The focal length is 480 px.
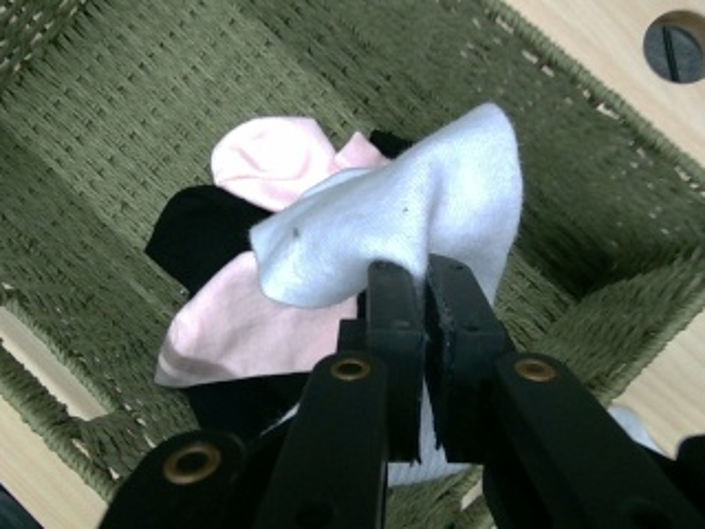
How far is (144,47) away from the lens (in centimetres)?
32.7

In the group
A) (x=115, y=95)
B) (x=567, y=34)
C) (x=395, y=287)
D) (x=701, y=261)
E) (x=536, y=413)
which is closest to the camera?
(x=536, y=413)

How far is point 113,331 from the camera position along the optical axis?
0.310 metres

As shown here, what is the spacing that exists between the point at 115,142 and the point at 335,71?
0.154m

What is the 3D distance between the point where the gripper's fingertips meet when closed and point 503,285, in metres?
0.201

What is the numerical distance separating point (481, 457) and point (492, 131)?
0.259 feet

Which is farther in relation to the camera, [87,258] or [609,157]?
[87,258]

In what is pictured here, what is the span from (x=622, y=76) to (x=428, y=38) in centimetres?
14.4

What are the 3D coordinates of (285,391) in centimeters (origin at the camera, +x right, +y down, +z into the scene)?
(-4.1, 7.8, 29.6)

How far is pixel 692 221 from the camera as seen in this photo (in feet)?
0.653

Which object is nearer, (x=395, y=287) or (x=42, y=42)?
(x=395, y=287)

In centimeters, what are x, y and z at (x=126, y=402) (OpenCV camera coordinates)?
(-11.8, 7.3, 25.7)

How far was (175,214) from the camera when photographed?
1.009 feet

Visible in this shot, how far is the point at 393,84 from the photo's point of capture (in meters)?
0.311

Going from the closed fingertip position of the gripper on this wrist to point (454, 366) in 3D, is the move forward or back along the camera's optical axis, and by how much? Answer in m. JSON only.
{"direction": "back", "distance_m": 0.034}

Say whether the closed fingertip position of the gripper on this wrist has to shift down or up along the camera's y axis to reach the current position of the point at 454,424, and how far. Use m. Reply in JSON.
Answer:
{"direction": "down", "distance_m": 0.020}

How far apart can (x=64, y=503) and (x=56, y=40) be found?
1.013 ft

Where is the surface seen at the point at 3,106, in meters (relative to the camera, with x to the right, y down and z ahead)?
(-0.236, -0.107, 0.333)

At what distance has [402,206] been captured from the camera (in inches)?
4.48

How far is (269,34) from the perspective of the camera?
32.0 centimetres

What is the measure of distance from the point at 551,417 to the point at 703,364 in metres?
0.302

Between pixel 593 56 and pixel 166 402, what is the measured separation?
13.55 inches

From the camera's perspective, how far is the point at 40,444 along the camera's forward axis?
32.5 centimetres

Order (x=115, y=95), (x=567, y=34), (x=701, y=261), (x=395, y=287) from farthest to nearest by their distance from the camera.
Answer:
(x=115, y=95) → (x=567, y=34) → (x=701, y=261) → (x=395, y=287)

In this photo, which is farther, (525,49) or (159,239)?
(159,239)

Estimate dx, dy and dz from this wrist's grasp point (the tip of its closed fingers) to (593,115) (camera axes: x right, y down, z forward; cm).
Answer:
(8.9, -7.0, 8.6)

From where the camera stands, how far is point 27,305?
0.259 m
